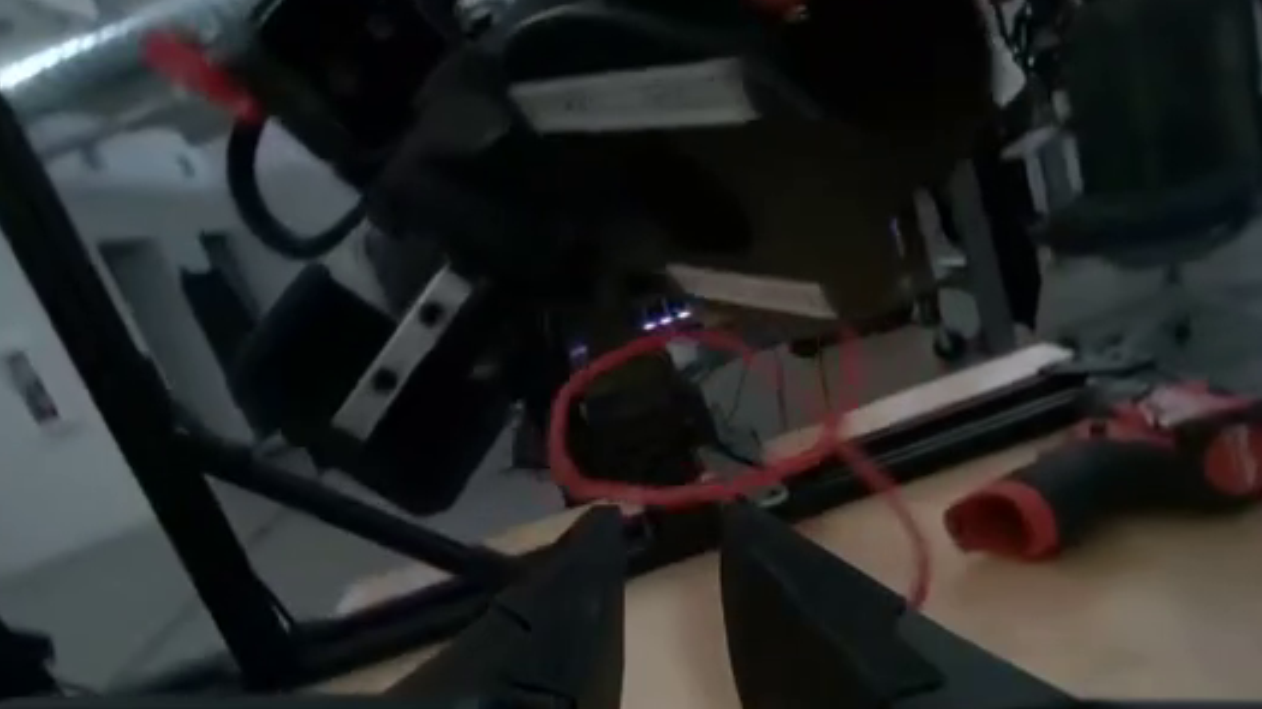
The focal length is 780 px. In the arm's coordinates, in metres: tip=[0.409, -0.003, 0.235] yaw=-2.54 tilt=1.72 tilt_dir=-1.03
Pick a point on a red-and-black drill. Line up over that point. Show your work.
Red-and-black drill: pixel (1133, 457)
Going straight down, the gripper lands: below the image
Error right in the image ≈ 0.251 m
Error up in the image ≈ 0.326 m
Image right, in the arm's axes = (cos(yaw), sin(yaw)) = (cos(-2.54), sin(-2.54)) = (-0.824, -0.566)
Image up, in the arm's axes = (-sin(yaw), cos(yaw)) = (0.566, -0.824)
Move = error right * image right + error up * image up = 0.251 * (-0.824, -0.566) + 0.326 * (0.566, -0.824) = (-0.022, -0.411) m
New position = tip + move = (0.409, -0.003) + (-0.022, -0.411) = (0.387, -0.414) m
Length of the move = sqrt((-0.022)^2 + (-0.411)^2) = 0.412 m
Already lined up (within 0.02 m)? 0.412 >= 0.02, so no
